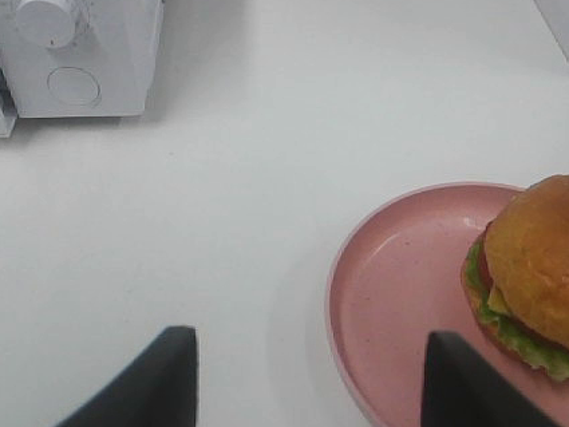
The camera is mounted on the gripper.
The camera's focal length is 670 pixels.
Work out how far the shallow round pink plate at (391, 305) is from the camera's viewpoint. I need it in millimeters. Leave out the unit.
405
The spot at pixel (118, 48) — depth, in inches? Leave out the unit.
18.5
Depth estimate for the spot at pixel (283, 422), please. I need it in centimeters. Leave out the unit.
36.6
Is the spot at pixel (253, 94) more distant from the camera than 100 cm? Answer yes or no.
no
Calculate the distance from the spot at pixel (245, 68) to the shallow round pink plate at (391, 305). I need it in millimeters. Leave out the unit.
266
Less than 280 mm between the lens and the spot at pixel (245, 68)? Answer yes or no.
no
